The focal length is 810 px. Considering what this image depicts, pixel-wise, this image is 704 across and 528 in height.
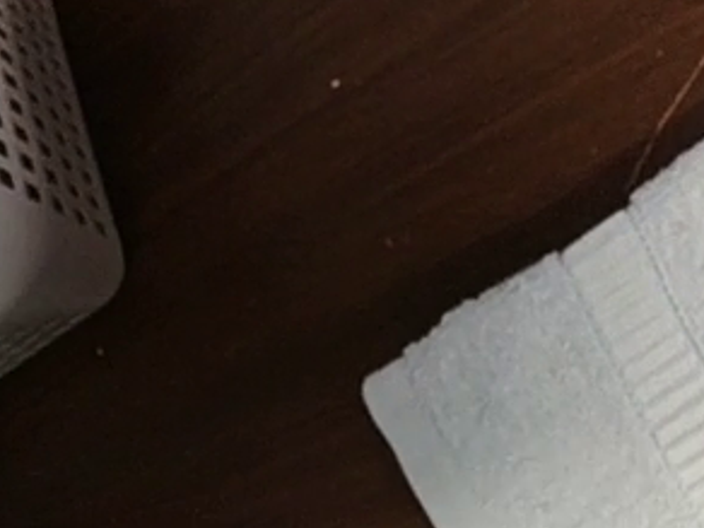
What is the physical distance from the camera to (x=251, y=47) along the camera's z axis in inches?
10.81

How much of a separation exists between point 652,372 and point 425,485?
7.0 cm

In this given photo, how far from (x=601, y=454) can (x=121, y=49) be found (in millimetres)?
230

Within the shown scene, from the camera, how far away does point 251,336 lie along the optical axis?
0.26 metres

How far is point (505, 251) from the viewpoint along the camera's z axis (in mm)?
227

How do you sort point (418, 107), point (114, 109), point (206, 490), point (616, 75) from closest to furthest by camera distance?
point (616, 75) < point (418, 107) < point (206, 490) < point (114, 109)

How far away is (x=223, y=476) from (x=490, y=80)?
15.3 cm

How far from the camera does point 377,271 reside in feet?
0.80

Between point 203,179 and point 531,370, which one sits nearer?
point 531,370

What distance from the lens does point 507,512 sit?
0.685 feet

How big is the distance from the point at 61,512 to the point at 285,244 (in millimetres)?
143

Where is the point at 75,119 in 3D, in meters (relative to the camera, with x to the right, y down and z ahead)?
(-0.103, -0.054, 0.288)

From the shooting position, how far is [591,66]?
0.22m

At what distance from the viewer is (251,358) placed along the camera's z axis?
0.26 metres

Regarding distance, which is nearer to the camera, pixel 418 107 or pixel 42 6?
pixel 418 107

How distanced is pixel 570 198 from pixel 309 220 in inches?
3.25

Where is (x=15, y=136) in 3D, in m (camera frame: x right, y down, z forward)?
(-0.102, -0.039, 0.231)

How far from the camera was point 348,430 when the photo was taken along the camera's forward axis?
24.2 centimetres

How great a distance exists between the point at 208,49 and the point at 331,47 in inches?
2.01

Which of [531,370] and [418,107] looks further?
[418,107]

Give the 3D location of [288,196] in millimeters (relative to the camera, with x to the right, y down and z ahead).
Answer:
(-21, -22, 261)

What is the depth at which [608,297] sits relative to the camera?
20.3 centimetres

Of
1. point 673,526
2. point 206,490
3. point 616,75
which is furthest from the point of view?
point 206,490
